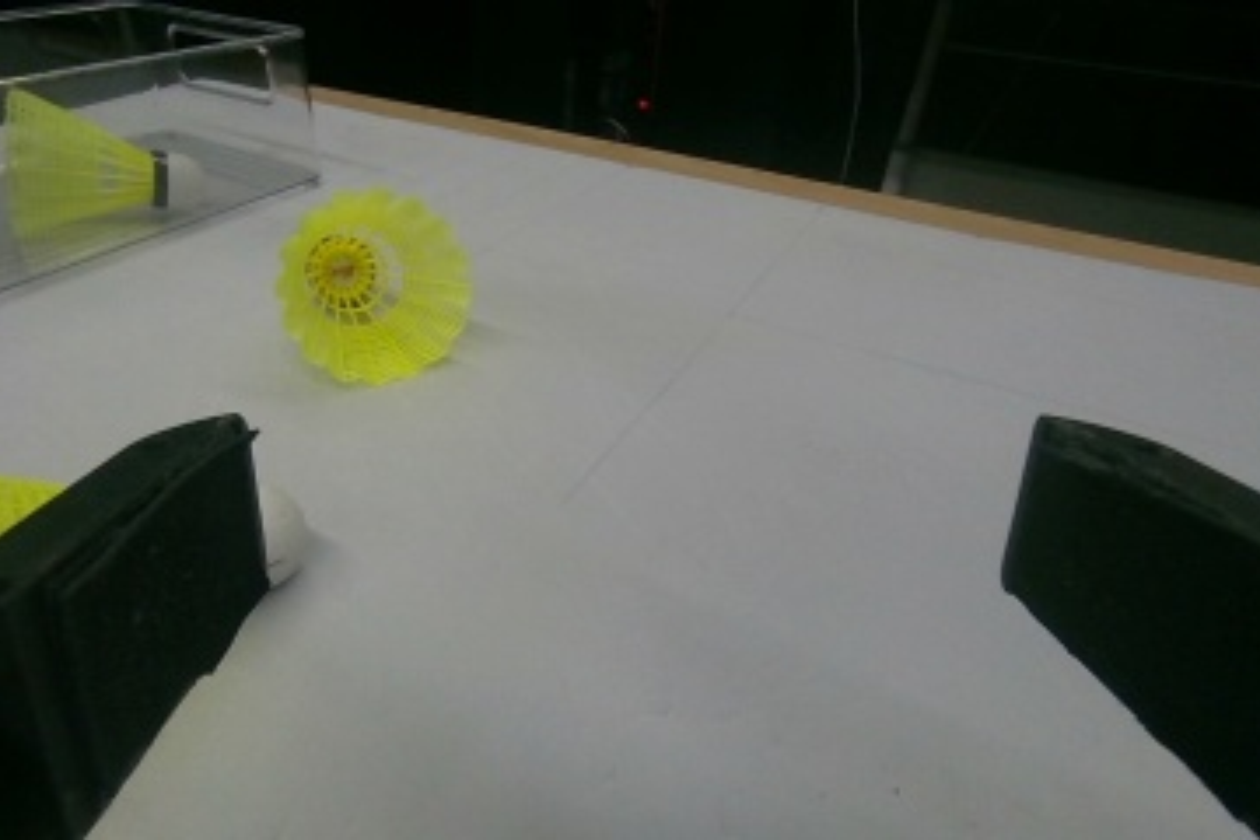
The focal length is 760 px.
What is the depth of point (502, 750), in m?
0.155
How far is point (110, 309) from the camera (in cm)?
29.7
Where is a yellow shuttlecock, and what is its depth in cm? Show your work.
Pixel: (372, 285)
Edges: (321, 209), (426, 366)
Apparent span = sqrt((426 - 321)**2 + (366 - 209)**2) = 189 px
Actual span ~ 6.2 cm
Distance = focal length * actual span / apparent span = 760 * 6.2 / 189 = 24.9 cm
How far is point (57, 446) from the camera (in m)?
0.228
